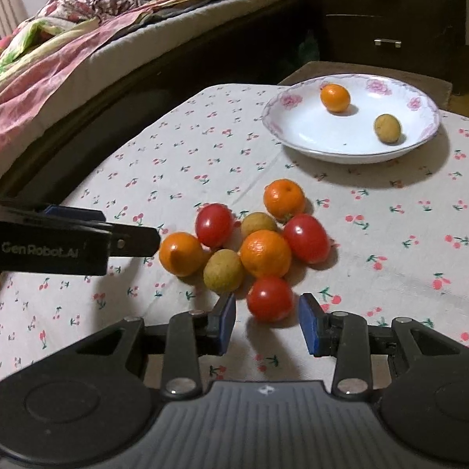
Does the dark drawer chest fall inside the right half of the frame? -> yes
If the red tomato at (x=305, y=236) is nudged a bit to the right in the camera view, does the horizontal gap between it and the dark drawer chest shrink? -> yes
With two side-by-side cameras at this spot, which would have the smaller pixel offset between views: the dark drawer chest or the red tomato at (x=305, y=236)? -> the dark drawer chest
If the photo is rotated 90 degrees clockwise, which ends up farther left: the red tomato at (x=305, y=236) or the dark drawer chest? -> the red tomato
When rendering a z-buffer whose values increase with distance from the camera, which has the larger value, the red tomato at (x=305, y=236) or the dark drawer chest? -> the dark drawer chest
